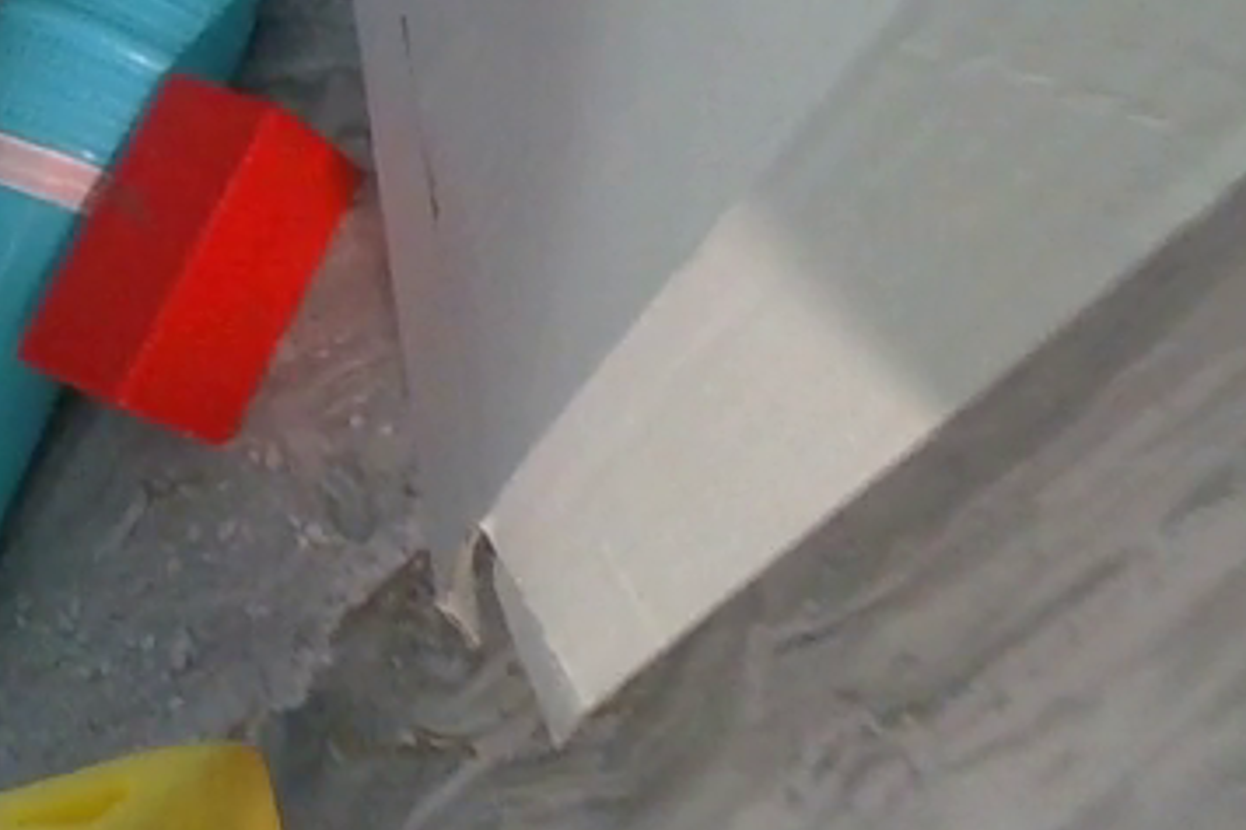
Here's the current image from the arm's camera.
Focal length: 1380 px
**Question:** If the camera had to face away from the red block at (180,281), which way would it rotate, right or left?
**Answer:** Right.

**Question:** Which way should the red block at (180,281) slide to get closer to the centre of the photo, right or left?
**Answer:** Right.

